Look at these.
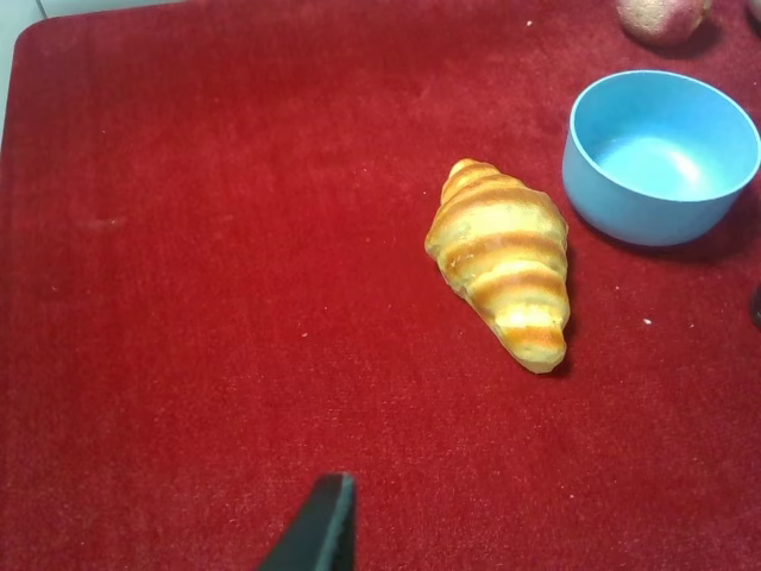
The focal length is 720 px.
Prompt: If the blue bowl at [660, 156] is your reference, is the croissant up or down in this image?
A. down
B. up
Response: A

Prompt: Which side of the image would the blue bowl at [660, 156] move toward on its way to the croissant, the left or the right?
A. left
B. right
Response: A

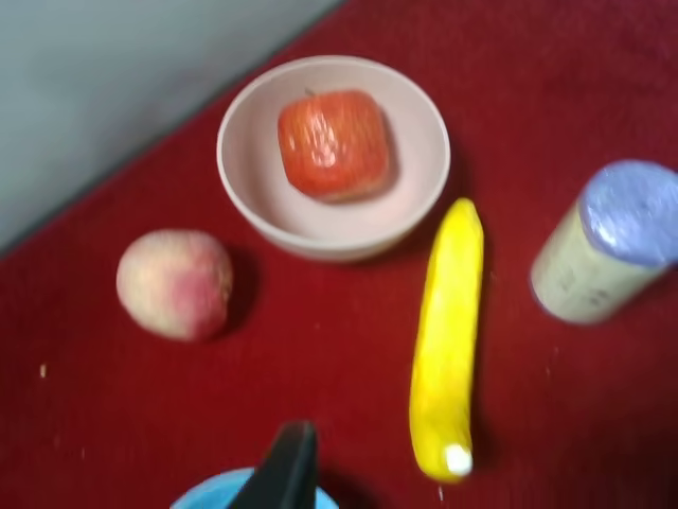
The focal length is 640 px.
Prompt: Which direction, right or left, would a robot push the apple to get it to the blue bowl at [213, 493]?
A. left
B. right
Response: A

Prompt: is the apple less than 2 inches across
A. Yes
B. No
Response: B

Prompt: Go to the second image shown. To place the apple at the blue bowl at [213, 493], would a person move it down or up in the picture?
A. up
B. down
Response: B

